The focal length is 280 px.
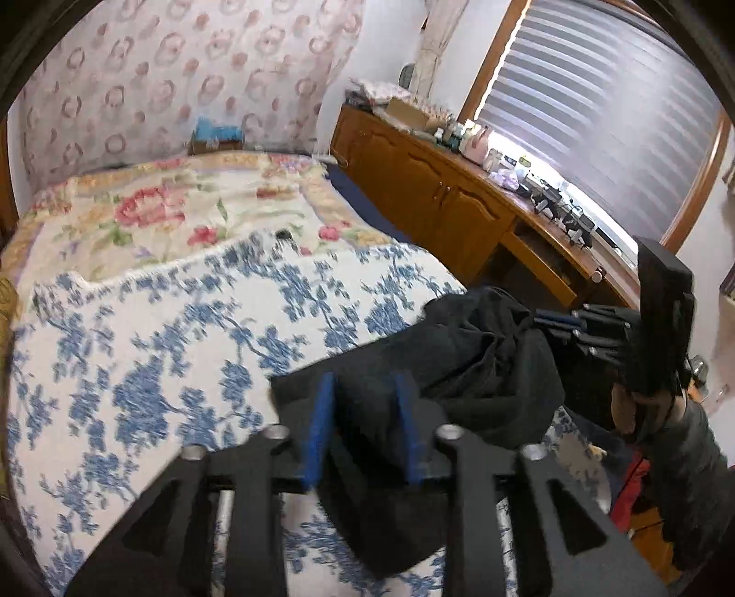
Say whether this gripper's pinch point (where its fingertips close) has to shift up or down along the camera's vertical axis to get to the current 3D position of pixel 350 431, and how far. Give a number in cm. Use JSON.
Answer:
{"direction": "down", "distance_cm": 4.2}

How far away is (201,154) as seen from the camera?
1.246 m

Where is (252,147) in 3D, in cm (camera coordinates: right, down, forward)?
(-76.1, -106.3, 156.5)

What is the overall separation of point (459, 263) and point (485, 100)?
116.1 centimetres

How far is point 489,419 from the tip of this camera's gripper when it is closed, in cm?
10.1

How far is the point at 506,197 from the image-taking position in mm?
1054

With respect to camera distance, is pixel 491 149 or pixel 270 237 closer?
pixel 270 237

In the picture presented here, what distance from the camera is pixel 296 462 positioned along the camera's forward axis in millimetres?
71

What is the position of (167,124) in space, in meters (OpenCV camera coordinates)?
(-1.197, -1.097, 1.115)

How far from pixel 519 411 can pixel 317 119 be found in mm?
2099

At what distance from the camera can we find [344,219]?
3.053 feet

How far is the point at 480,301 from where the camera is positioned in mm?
275

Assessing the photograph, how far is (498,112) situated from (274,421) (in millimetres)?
1934

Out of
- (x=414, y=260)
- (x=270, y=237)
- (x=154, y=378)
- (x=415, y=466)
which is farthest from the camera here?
(x=270, y=237)

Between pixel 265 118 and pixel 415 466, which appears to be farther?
pixel 265 118

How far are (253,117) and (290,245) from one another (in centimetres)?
144.0

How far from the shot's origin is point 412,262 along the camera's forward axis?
14.25 inches

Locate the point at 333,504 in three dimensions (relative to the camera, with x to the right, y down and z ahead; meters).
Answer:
(-0.020, 0.124, 0.144)

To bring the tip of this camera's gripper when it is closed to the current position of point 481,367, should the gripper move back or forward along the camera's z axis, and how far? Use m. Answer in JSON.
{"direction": "forward", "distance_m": 0.074}

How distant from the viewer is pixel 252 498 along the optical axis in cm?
5.2

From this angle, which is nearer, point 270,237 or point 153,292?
point 153,292

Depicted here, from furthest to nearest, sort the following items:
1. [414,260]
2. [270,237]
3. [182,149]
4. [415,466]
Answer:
[182,149] → [270,237] → [414,260] → [415,466]

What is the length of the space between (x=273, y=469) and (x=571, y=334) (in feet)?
0.833

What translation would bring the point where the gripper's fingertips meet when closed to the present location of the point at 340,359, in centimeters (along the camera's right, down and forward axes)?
(-1.9, 0.5, 7.6)

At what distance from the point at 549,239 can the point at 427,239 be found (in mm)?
660

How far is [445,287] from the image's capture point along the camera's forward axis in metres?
0.350

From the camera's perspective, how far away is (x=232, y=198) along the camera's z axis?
0.818m
